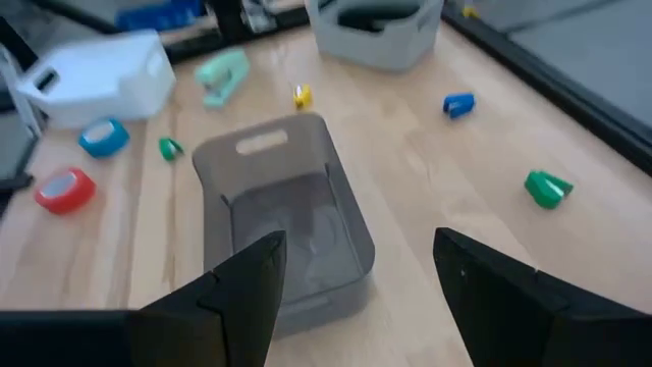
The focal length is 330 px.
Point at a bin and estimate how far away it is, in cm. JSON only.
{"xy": [270, 171], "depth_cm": 38.4}
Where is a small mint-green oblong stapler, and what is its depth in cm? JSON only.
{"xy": [220, 74], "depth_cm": 51.8}
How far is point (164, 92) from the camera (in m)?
0.549
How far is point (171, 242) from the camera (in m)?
0.366
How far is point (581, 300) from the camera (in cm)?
6.0
